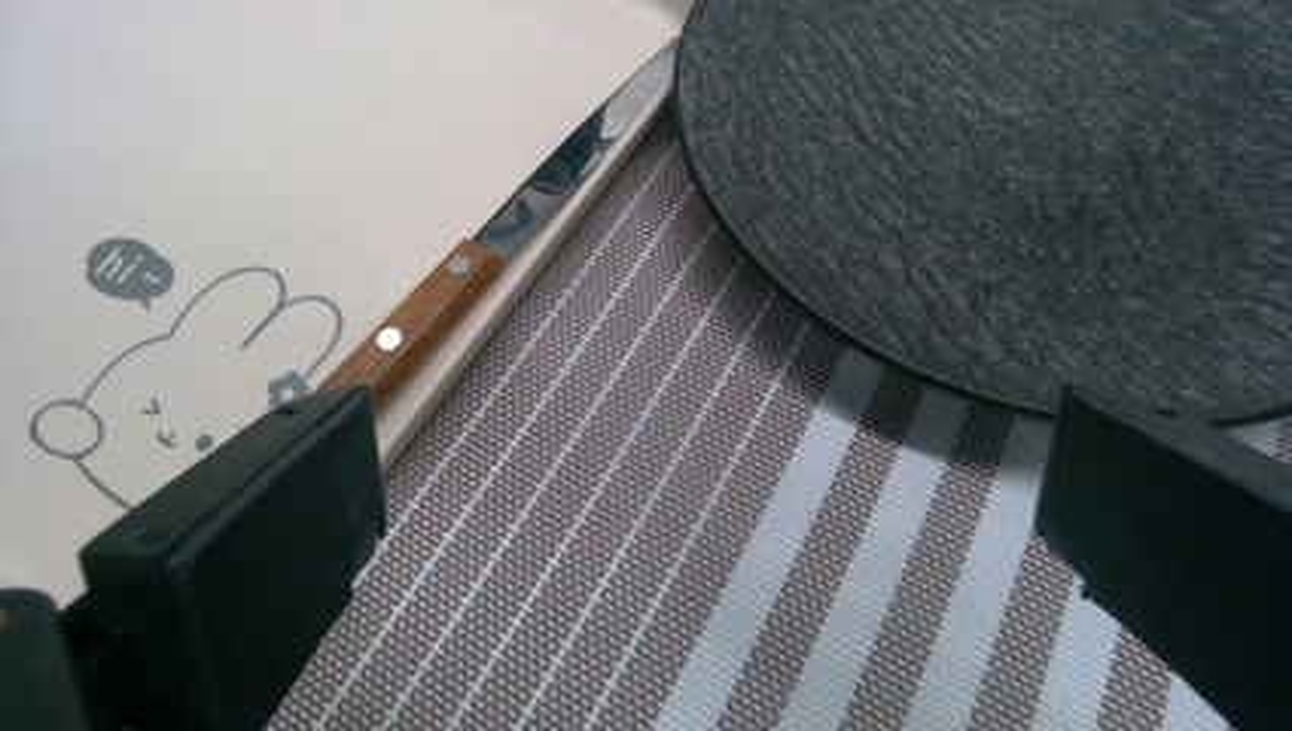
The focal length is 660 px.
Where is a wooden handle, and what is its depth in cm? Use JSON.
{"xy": [425, 318], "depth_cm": 17.3}
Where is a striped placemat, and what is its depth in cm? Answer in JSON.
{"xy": [711, 543], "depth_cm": 15.6}
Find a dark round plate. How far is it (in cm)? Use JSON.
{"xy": [994, 169], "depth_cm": 18.7}
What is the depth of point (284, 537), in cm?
6.9
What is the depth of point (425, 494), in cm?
16.3
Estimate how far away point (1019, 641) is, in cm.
14.4
